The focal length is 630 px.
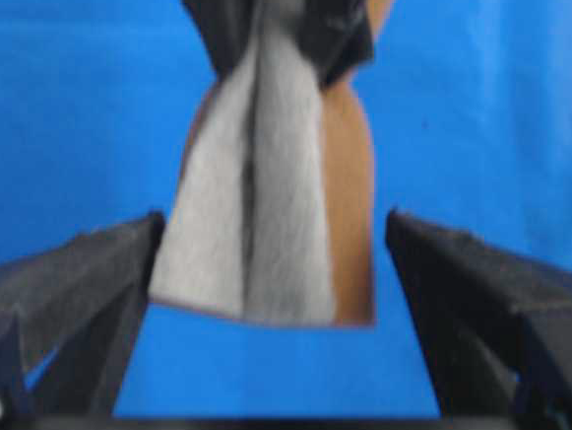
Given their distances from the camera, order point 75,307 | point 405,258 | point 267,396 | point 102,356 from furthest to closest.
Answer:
point 267,396
point 405,258
point 102,356
point 75,307

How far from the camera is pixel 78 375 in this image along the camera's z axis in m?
0.128

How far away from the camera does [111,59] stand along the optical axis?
0.979ft

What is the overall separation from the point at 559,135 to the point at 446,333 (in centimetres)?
18.8

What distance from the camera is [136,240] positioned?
140 mm

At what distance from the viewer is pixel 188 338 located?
27.5 cm

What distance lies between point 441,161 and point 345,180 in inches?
6.18

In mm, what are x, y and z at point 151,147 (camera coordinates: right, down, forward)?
(-63, -32, 291)

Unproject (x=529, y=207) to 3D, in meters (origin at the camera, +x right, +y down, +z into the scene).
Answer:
(0.109, -0.003, 0.283)

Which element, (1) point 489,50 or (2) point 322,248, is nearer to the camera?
(2) point 322,248

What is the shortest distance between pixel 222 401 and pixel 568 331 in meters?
0.203

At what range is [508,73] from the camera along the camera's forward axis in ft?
0.966

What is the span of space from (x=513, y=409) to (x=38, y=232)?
239 mm

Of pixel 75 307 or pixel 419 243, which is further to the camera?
pixel 419 243

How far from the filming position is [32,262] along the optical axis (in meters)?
0.118

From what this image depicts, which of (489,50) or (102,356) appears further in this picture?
(489,50)

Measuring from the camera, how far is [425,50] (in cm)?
29.7

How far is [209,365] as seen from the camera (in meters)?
0.273

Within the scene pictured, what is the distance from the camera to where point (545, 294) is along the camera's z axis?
3.95 inches

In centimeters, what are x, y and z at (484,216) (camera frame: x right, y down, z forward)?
(8.9, 0.1, 28.3)

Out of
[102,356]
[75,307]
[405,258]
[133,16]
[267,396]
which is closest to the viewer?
[75,307]

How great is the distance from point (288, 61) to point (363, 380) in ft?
0.567

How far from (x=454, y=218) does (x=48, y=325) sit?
0.216 m
